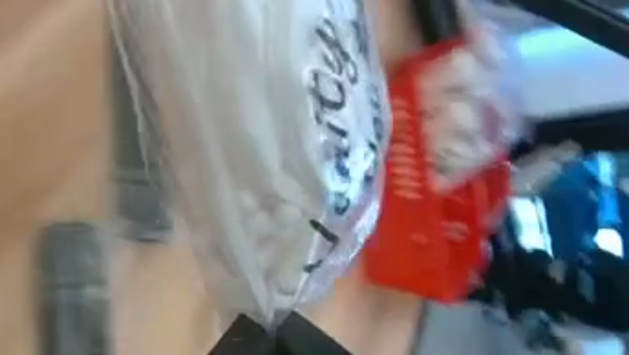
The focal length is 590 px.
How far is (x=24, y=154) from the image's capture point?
183 mm

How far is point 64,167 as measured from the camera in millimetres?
197

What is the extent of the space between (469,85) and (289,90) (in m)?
0.30

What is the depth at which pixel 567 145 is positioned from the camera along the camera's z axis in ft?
1.95

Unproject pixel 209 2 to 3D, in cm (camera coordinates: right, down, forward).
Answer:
(-1.8, -3.0, 10.2)

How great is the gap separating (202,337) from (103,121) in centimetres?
10.4

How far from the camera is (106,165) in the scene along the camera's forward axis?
0.21 metres

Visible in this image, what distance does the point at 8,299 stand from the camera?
171 mm

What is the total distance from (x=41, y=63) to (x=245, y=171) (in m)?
0.13

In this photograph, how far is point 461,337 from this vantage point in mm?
3032

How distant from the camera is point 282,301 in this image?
0.10 metres

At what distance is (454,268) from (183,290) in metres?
0.25

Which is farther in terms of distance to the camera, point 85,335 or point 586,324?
point 586,324

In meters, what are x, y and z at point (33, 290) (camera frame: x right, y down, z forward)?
(-0.092, 0.036, 0.180)

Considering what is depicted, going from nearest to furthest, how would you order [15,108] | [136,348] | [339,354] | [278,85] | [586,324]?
1. [339,354]
2. [278,85]
3. [15,108]
4. [136,348]
5. [586,324]

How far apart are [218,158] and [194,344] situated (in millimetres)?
170

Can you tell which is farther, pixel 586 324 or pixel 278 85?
pixel 586 324

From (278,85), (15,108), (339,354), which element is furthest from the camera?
(15,108)

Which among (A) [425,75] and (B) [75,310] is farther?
(A) [425,75]

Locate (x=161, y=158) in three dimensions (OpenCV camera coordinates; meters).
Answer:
(-0.027, -0.003, 0.102)

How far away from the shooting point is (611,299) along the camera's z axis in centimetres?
73.1

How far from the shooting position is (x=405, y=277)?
1.287ft

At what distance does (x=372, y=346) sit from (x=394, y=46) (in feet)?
0.78
